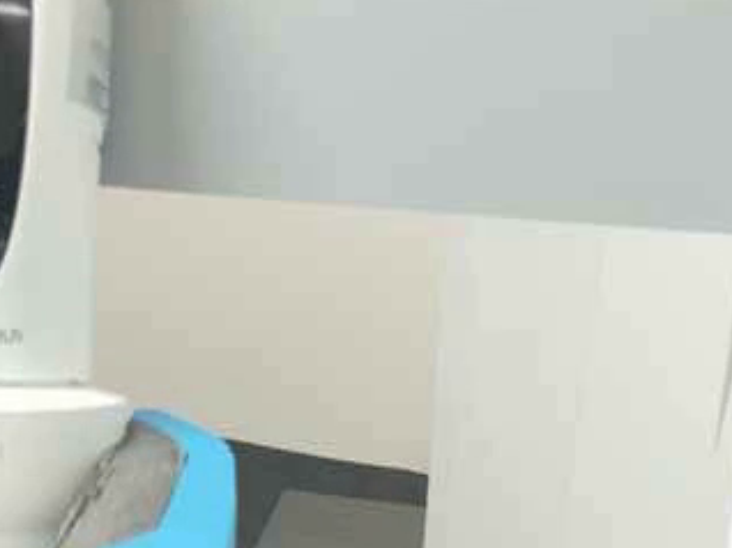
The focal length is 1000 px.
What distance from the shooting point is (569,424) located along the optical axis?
0.353m

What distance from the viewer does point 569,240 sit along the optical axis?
0.352m

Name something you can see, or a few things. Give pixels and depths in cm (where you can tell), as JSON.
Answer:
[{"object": "pipette", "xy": [56, 231]}, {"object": "grey rail", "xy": [456, 72], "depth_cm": 17.6}]

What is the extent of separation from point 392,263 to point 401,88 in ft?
2.716

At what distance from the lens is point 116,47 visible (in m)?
0.191

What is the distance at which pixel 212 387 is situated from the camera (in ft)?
3.639

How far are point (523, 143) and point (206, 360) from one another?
0.958 m

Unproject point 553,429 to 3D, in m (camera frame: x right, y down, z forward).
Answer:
(0.069, 0.057, 0.366)

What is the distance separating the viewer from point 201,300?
42.69 inches

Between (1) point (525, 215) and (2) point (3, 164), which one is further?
(1) point (525, 215)

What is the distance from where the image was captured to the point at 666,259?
290mm

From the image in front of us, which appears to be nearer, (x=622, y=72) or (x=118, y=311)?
(x=622, y=72)

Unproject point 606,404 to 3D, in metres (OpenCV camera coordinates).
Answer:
(0.078, 0.042, 0.326)

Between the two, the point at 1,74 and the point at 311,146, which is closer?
the point at 1,74

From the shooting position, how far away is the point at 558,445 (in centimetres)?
36.2

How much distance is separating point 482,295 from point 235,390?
0.701 meters

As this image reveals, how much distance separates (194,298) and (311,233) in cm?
16.0

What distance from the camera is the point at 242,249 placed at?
105.5 centimetres
